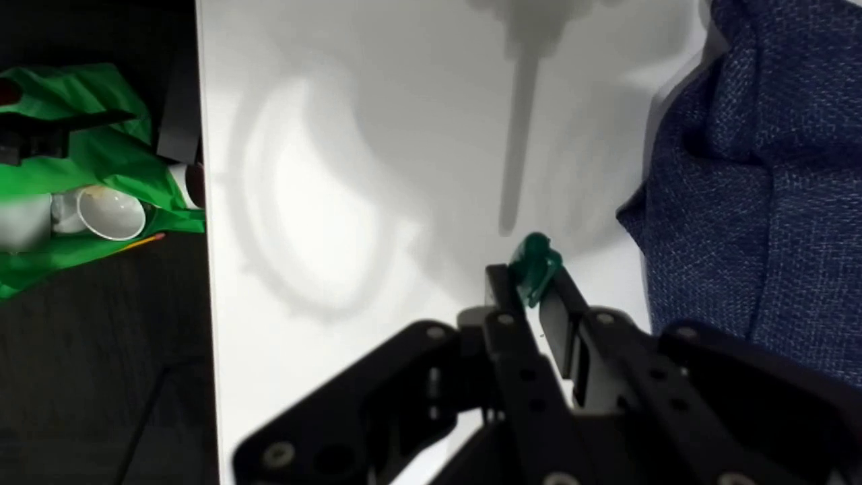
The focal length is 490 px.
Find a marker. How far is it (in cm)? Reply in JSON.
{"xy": [535, 266], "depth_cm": 15.8}
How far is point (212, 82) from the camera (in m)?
0.268
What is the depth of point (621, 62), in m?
0.288
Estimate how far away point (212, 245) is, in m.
0.298
